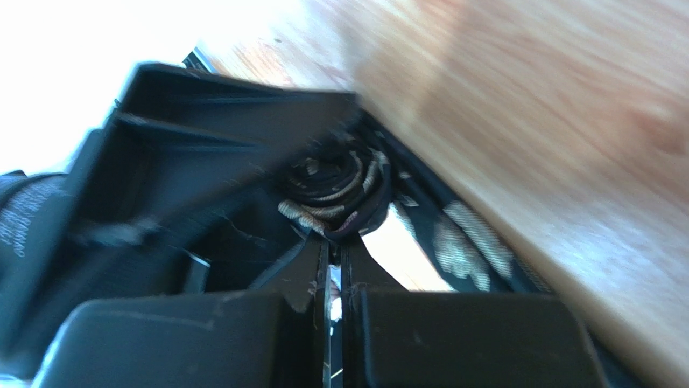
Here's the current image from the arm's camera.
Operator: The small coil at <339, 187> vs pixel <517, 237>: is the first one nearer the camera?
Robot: no
